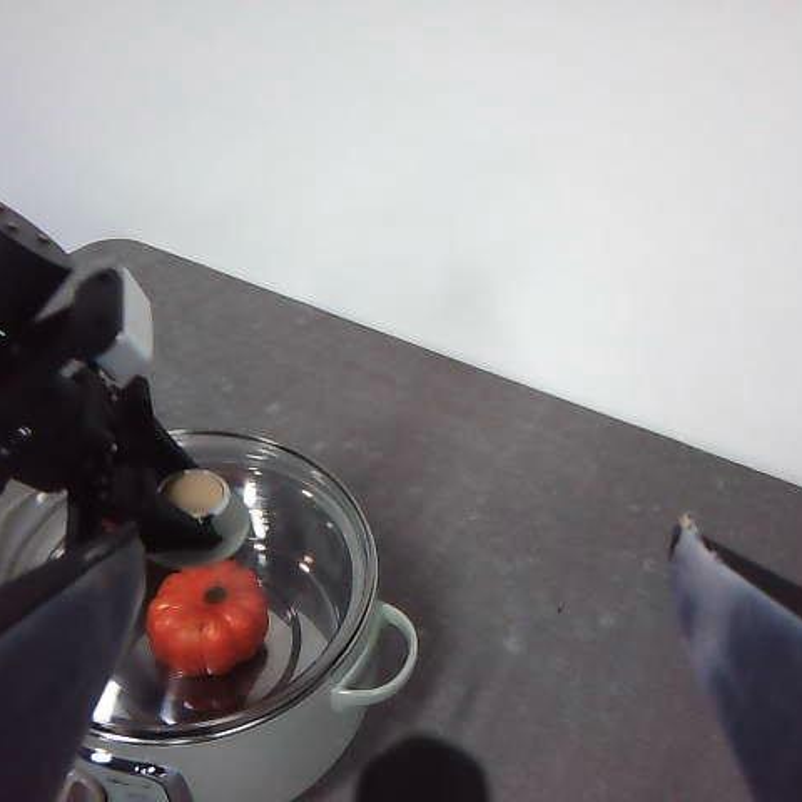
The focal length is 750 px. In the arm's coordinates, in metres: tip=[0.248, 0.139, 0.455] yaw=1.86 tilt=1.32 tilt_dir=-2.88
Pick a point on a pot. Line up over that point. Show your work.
Pot: pixel (279, 752)
Spot straight below the gripper: below the image
Error right in the image ≈ -0.032 m
Error up in the image ≈ 0.146 m
Image right, in the arm's axes = (cos(yaw), sin(yaw)) = (cos(1.86), sin(1.86)) = (-0.285, 0.958)
Image up, in the arm's axes = (-sin(yaw), cos(yaw)) = (-0.958, -0.285)
Move = error right × image right + error up × image up = -0.032 × (-0.285, 0.958) + 0.146 × (-0.958, -0.285) = (-0.131, -0.072) m
Target = tip + move = (0.248, 0.139) + (-0.131, -0.072) = (0.117, 0.067) m
Length of the move = √((-0.131)² + (-0.072)²) = 0.149 m
Lined up already (within 0.02 m)? 0.149 ≥ 0.02, so no
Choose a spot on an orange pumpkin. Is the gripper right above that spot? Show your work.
Orange pumpkin: pixel (208, 614)
Spot straight below the gripper: below the image
Error right in the image ≈ -0.092 m
Error up in the image ≈ 0.232 m
Image right, in the arm's axes = (cos(yaw), sin(yaw)) = (cos(1.86), sin(1.86)) = (-0.285, 0.958)
Image up, in the arm's axes = (-sin(yaw), cos(yaw)) = (-0.958, -0.285)
Move = error right × image right + error up × image up = -0.092 × (-0.285, 0.958) + 0.232 × (-0.958, -0.285) = (-0.196, -0.154) m
Target = tip + move = (0.248, 0.139) + (-0.196, -0.154) = (0.052, -0.015) m
Length of the move = √((-0.196)² + (-0.154)²) = 0.249 m
Lined up (within 0.02 m)? 0.249 ≥ 0.02, so no
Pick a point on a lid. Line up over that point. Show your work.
Lid: pixel (313, 537)
Spot straight below the gripper: below the image
Error right in the image ≈ -0.030 m
Error up in the image ≈ 0.306 m
Image right, in the arm's axes = (cos(yaw), sin(yaw)) = (cos(1.86), sin(1.86)) = (-0.285, 0.958)
Image up, in the arm's axes = (-sin(yaw), cos(yaw)) = (-0.958, -0.285)
Move = error right × image right + error up × image up = -0.030 × (-0.285, 0.958) + 0.306 × (-0.958, -0.285) = (-0.285, -0.116) m
Target = tip + move = (0.248, 0.139) + (-0.285, -0.116) = (-0.037, 0.023) m
Length of the move = √((-0.285)² + (-0.116)²) = 0.308 m
Lined up already (within 0.02 m)? 0.308 ≥ 0.02, so no
